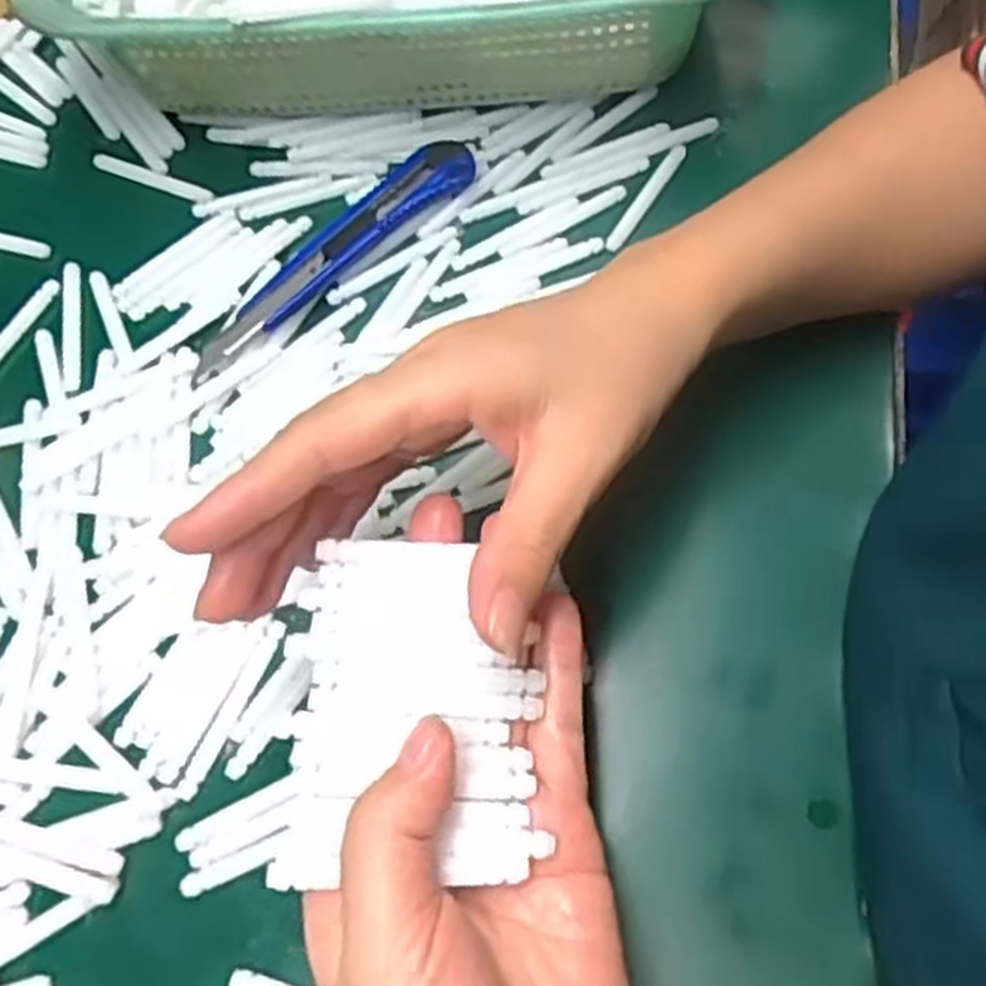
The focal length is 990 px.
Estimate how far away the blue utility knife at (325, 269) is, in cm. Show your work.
Edge pixels: (193, 375), (474, 153)
Real size across the view ≈ 14.3 cm
Size in pixels = √((474 - 193)² + (375 - 153)²) = 358 px
Distance from the camera = focal length × real size / size in pixels = 990 × 14.3 / 358 = 39.5 cm
